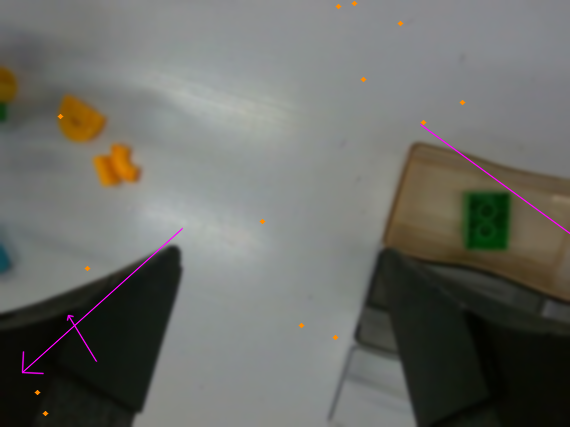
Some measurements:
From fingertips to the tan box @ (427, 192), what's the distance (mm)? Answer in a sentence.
The tan box @ (427, 192) sits 207 mm from the gripper's fingertips.
